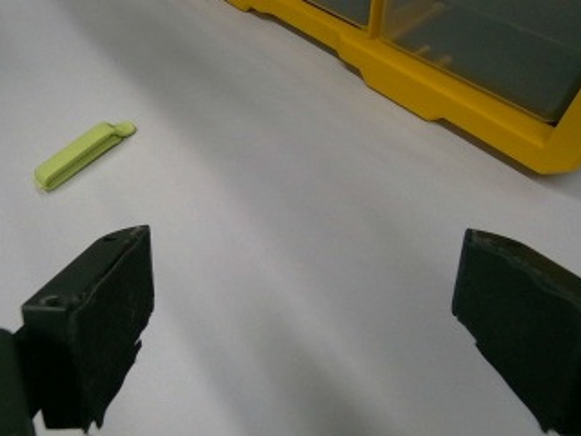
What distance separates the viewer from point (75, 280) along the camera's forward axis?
67 millimetres

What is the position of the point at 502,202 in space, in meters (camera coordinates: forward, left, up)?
(0.204, -0.105, 0.008)

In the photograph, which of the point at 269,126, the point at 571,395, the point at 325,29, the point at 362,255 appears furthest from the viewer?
the point at 325,29

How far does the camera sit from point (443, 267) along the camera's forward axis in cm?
18.4

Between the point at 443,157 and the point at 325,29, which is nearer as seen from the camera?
the point at 443,157

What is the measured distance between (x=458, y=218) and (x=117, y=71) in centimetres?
25.8

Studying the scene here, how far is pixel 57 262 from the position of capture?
0.636 feet

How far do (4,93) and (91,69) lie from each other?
0.067 meters

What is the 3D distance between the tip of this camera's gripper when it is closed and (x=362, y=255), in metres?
0.084

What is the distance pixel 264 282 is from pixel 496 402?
0.334 ft

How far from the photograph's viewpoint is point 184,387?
0.157 metres

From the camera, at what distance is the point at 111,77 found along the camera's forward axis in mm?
287

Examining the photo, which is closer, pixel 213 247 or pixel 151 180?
pixel 213 247

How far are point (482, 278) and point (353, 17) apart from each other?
0.729ft

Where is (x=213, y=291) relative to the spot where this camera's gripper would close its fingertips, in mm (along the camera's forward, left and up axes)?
(68, 37, -26)

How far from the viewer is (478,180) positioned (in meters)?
0.212

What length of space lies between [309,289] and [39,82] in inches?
10.48

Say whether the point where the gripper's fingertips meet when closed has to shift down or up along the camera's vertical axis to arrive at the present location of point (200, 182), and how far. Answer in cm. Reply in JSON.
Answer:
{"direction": "up", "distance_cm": 2.9}

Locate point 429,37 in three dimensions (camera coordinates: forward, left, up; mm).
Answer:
(224, -77, 100)

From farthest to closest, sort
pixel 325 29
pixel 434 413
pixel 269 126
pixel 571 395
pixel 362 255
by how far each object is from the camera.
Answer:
1. pixel 325 29
2. pixel 269 126
3. pixel 362 255
4. pixel 434 413
5. pixel 571 395

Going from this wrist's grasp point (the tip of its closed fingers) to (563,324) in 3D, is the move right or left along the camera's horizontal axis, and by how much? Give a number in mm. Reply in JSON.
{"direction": "right", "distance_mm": 45}

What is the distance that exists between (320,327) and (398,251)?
0.053m

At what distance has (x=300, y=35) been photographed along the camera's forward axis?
0.303 meters

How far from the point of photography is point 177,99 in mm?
266

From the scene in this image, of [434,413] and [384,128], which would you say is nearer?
[434,413]

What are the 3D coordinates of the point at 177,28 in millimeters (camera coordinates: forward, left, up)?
(321, 95, 158)

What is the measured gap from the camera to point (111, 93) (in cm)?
27.5
